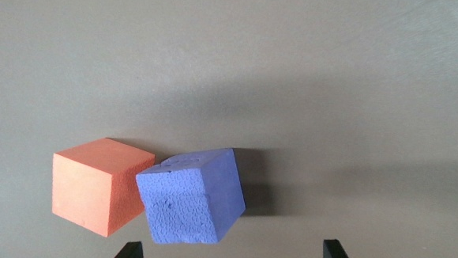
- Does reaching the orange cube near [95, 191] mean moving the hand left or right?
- Left.
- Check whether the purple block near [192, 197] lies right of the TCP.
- Nope.
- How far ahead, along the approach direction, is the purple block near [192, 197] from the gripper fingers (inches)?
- 2 in.
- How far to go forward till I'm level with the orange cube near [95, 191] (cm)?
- 9 cm.
